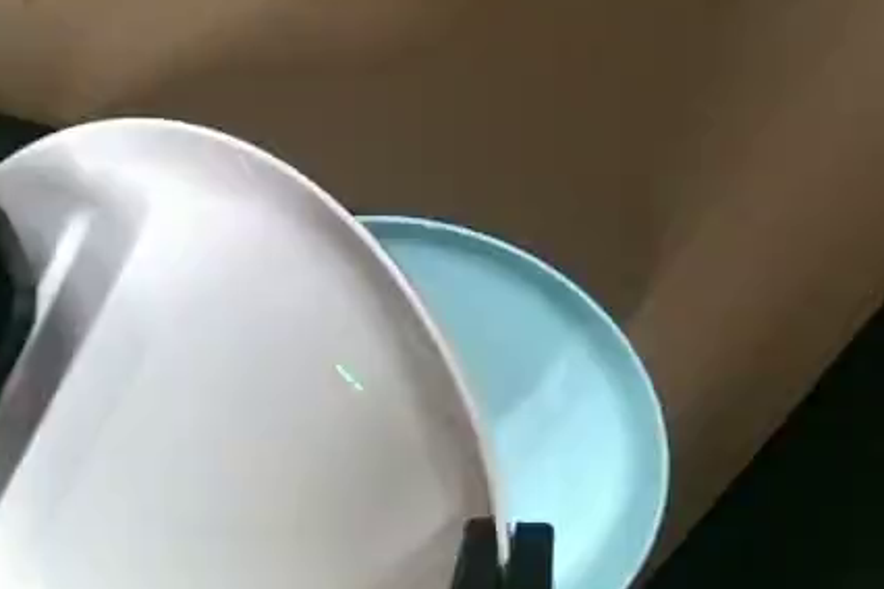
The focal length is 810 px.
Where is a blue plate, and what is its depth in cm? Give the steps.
Pixel: (561, 386)
Edge pixels: (472, 231), (639, 570)
Size in the image = sqrt((639 - 472)^2 + (570 - 231)^2) = 378 px
Actual size ≈ 13.2 cm
Distance = focal length * actual size / size in the image = 810 * 13.2 / 378 = 28.3 cm
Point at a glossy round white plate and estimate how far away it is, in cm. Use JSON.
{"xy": [233, 449], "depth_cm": 17.1}
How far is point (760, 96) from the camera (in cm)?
39.3
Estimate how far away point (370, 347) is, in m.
0.161
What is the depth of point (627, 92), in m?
0.336
